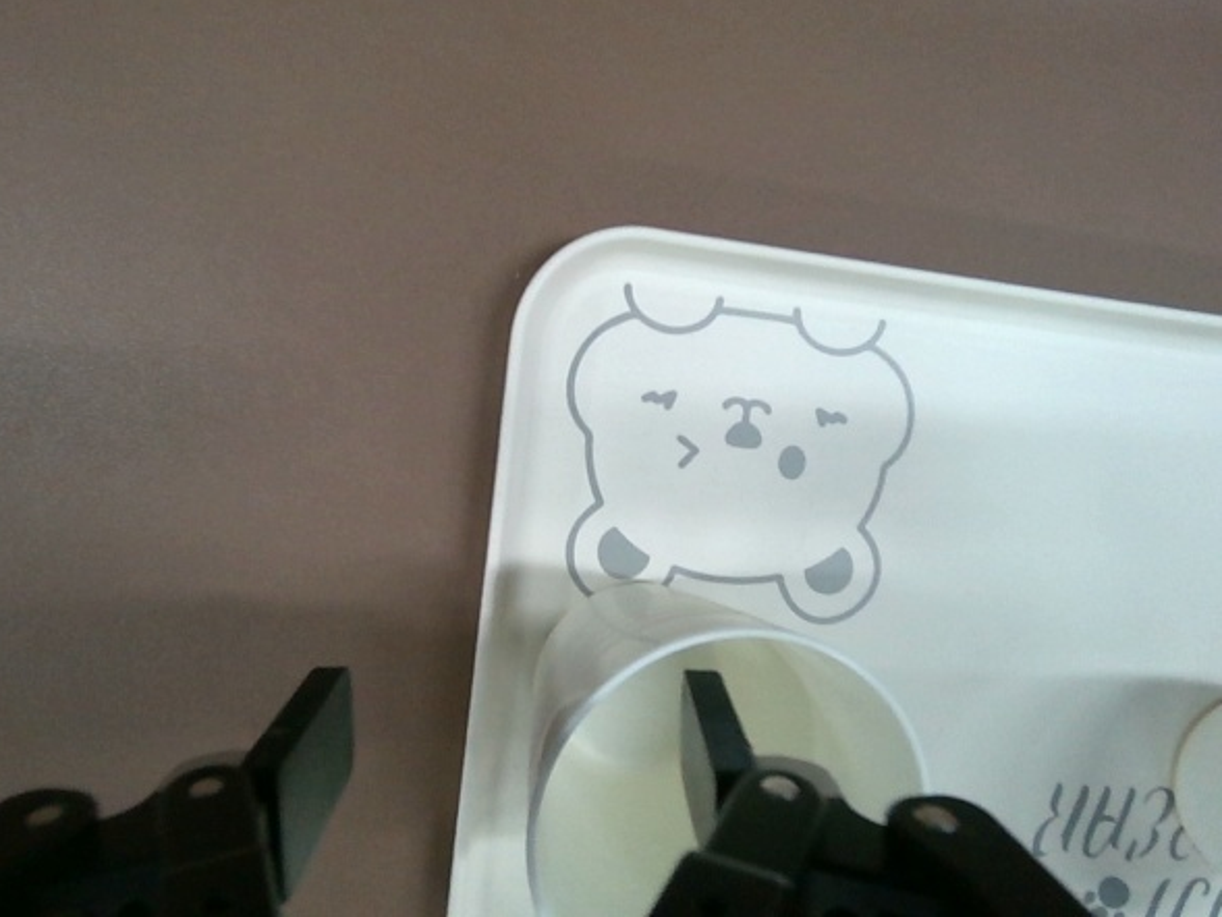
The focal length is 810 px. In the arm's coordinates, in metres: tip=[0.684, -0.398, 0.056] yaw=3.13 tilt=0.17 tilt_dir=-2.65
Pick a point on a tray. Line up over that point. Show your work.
Tray: at (953, 480)
Going straight down, the gripper lands at: (514, 732)
Offset right in the image ≈ 0.135 m
Offset up in the image ≈ 0.045 m
Image right, in the arm's axes = (cos(yaw), sin(yaw)) = (cos(3.13), sin(3.13)) = (-1.000, 0.012)
Image up, in the arm's axes = (-sin(yaw), cos(yaw)) = (-0.012, -1.000)
Move = offset right * image right + offset up * image up = 0.135 * (-1.000, 0.012) + 0.045 * (-0.012, -1.000) = (-0.136, -0.043) m
New position = tip + move = (0.684, -0.398) + (-0.136, -0.043) = (0.548, -0.441) m
Distance to move = sqrt((-0.136)^2 + (-0.043)^2) = 0.143 m
Already lined up (within 0.02 m)? 0.143 >= 0.02, so no
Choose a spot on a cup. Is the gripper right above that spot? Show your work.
Cup: at (611, 822)
Going straight down, the gripper lands at: (514, 732)
Offset right in the image ≈ 0.026 m
Offset up in the image ≈ -0.037 m
Image right, in the arm's axes = (cos(yaw), sin(yaw)) = (cos(3.13), sin(3.13)) = (-1.000, 0.012)
Image up, in the arm's axes = (-sin(yaw), cos(yaw)) = (-0.012, -1.000)
Move = offset right * image right + offset up * image up = 0.026 * (-1.000, 0.012) + (-0.037) * (-0.012, -1.000) = (-0.026, 0.037) m
New position = tip + move = (0.684, -0.398) + (-0.026, 0.037) = (0.658, -0.361) m
Distance to move = sqrt((-0.026)^2 + 0.037^2) = 0.045 m
Lined up (within 0.02 m)? 0.045 >= 0.02, so no
